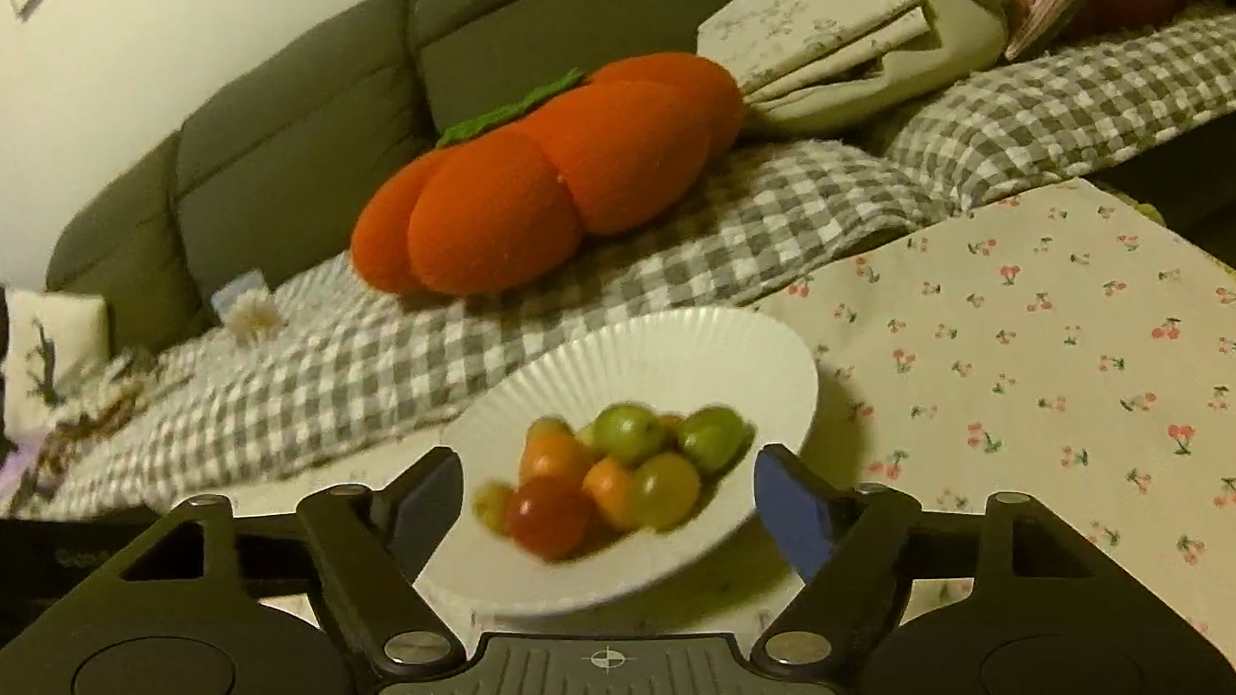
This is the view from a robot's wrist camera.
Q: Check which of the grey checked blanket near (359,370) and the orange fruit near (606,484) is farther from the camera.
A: The grey checked blanket
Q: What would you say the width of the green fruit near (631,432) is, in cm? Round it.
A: 3 centimetres
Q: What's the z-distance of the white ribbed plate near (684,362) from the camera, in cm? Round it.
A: 35 centimetres
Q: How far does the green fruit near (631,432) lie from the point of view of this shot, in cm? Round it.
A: 27 centimetres
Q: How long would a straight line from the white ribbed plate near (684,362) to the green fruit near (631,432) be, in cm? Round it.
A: 9 centimetres
